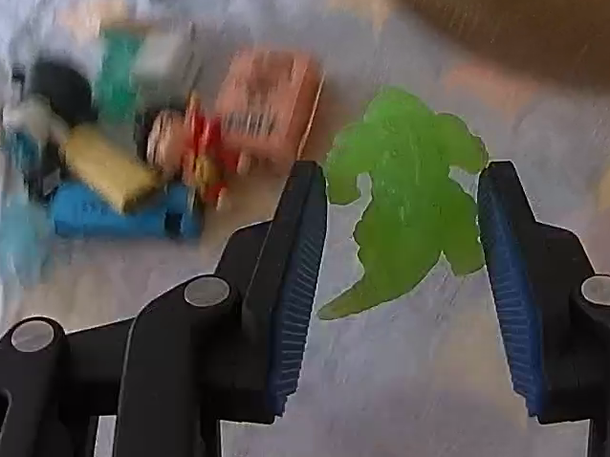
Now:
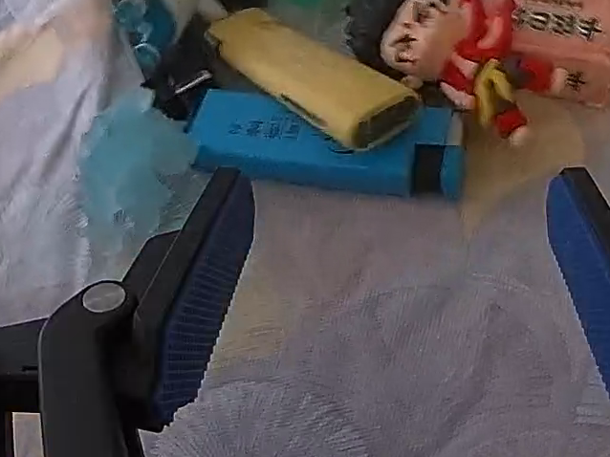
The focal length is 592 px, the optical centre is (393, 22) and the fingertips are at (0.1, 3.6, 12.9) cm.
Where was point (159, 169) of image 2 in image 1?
[37, 238]
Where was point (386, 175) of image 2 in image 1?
[156, 230]
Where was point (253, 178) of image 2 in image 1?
[87, 235]
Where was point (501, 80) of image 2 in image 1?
[207, 167]
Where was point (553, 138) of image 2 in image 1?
[255, 200]
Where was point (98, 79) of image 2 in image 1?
out of view
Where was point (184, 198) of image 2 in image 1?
[53, 254]
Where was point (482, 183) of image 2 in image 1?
[212, 231]
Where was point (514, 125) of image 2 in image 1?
[217, 195]
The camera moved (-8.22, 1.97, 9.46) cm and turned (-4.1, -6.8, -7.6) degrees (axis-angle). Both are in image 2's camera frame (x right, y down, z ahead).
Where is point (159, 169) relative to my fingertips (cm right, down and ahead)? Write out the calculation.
In image 1: (37, 238)
Lens distortion: too large to triangulate
Estimated depth: about 15.8 cm
Right of the camera: about -6.7 cm
Down from the camera: about 4.3 cm
Offset = (right, down, depth) - fingertips = (-6.7, 4.3, 15.8) - (0.1, 3.6, 12.9) = (-6.8, 0.7, 2.9) cm
Between the fingers? no
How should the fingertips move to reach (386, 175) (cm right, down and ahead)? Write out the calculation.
In image 1: (156, 230)
Lens distortion: too large to triangulate
Estimated depth: about 14.7 cm
Right of the camera = (x - centre x) * depth / focal length = (386 - 393) * 14.7 / 592 = -0.2 cm
Down from the camera = (y - centre y) * depth / focal length = (175 - 22) * 14.7 / 592 = 3.8 cm
Offset = (right, down, depth) - fingertips = (-0.2, 3.8, 14.7) - (0.1, 3.6, 12.9) = (-0.3, 0.2, 1.8) cm
Between the fingers? no
